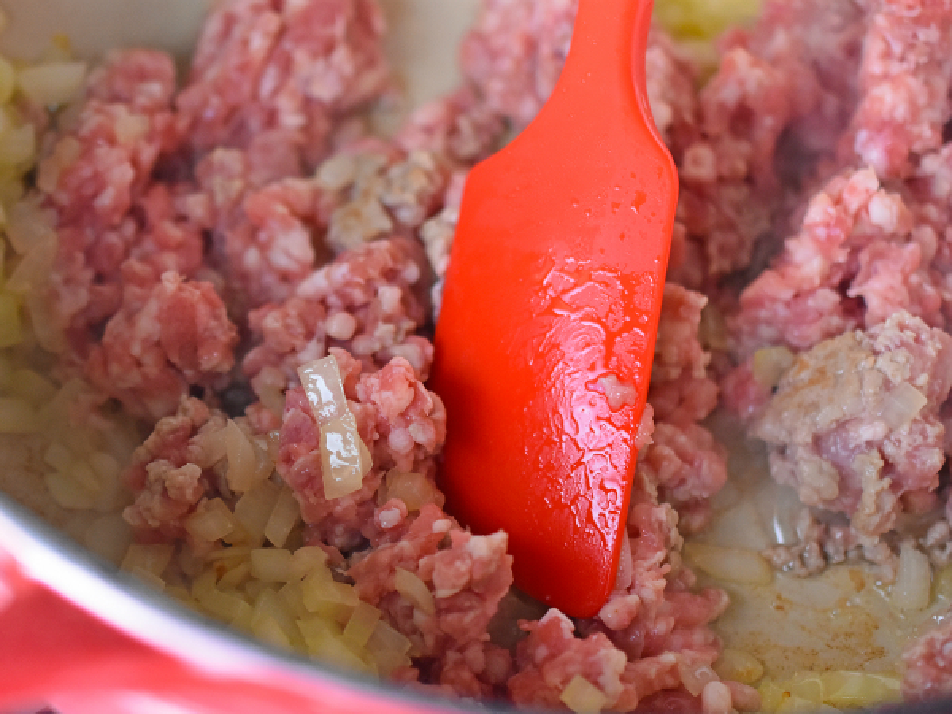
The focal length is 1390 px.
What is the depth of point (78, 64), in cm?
35.2
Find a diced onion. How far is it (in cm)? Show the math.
Position in the image: (729, 564)
Opposite edges: (684, 551), (771, 575)
Size in pixels = √((771 - 684)² + (575 - 551)²) = 90 px
Physical size ≈ 2.1 cm
Distance from the camera = focal length × physical size / size in pixels = 1390 × 2.1 / 90 = 32.4 cm
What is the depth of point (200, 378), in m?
0.33
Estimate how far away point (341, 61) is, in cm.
36.5
